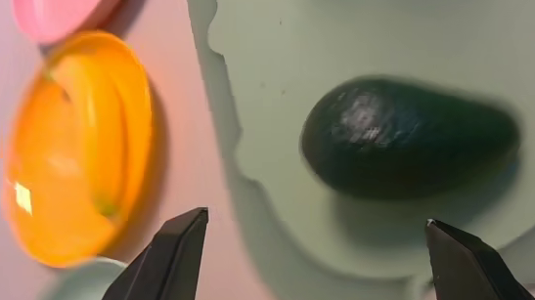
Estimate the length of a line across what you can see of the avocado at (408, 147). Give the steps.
Physical size ≈ 4.3 cm
Edges: (397, 197), (422, 85)
Apparent size = √((422 - 397)² + (197 - 85)²) = 115 px
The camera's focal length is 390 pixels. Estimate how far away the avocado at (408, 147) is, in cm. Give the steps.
Distance = focal length · physical size / apparent size = 390 · 4.3 / 115 = 14.6 cm
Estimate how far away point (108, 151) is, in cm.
28.0
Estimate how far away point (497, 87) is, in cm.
16.4
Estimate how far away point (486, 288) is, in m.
0.087
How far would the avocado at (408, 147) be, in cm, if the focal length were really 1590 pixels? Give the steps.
Distance = focal length · physical size / apparent size = 1590 · 4.3 / 115 = 59.5 cm
